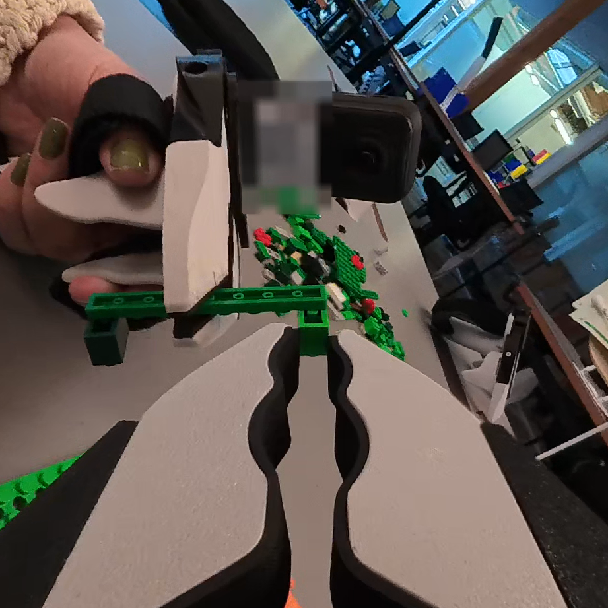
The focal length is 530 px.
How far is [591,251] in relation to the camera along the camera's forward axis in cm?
504.1

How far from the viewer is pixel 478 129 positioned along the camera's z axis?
15.761ft

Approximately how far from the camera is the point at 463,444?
8.7cm

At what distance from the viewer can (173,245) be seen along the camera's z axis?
14.2 cm

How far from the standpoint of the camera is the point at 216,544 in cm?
6.9

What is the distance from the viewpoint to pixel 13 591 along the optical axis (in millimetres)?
62

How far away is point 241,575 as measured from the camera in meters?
0.064

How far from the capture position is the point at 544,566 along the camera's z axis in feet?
0.214

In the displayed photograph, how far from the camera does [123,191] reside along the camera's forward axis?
17.3 centimetres
